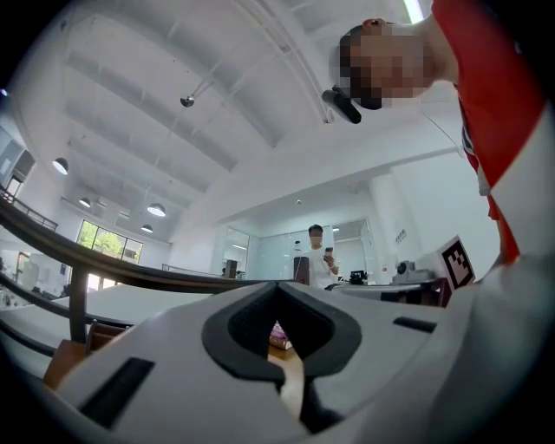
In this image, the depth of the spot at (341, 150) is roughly 1.7 metres.
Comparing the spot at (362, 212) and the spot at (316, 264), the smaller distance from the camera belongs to the spot at (316, 264).
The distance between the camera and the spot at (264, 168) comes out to 2.7 metres.
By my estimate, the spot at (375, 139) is 1.4 metres from the camera.
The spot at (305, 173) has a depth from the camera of 2.0 metres.
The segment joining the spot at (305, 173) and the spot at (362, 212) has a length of 2.2 metres.
